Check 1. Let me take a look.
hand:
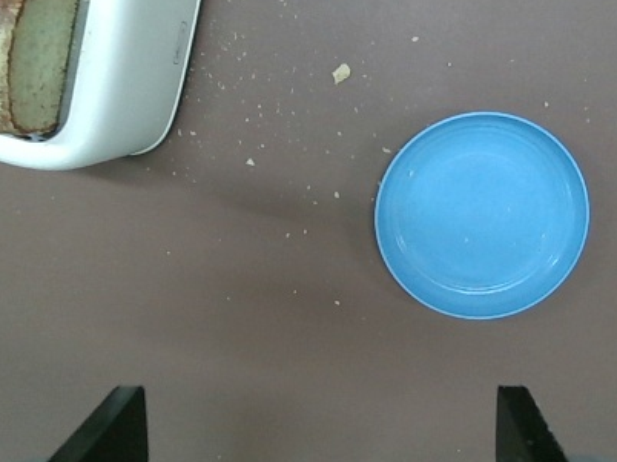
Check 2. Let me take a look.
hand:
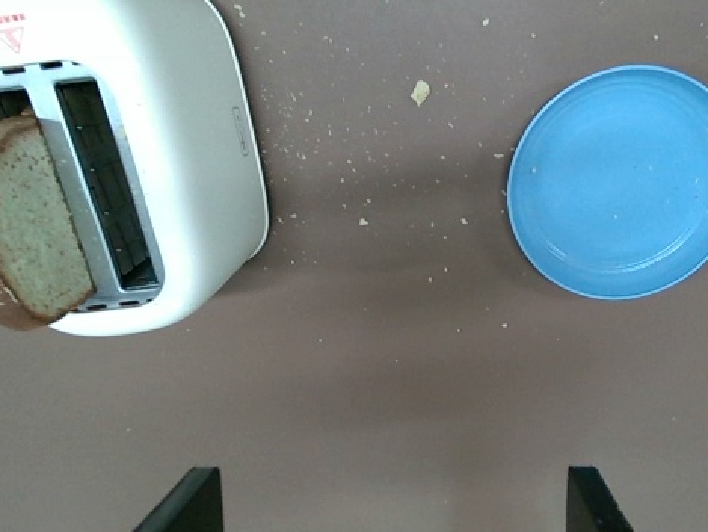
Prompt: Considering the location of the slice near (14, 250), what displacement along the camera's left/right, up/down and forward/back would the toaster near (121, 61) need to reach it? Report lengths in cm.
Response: 4.6 centimeters to the left, 10.5 centimeters down, 2.0 centimeters back

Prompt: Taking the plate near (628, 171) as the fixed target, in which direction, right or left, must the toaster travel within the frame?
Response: right

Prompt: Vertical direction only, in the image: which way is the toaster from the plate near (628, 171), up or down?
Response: up

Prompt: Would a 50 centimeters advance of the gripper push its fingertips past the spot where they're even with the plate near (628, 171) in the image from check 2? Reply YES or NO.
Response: YES

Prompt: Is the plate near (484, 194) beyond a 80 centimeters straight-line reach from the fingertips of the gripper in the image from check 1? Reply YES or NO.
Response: NO

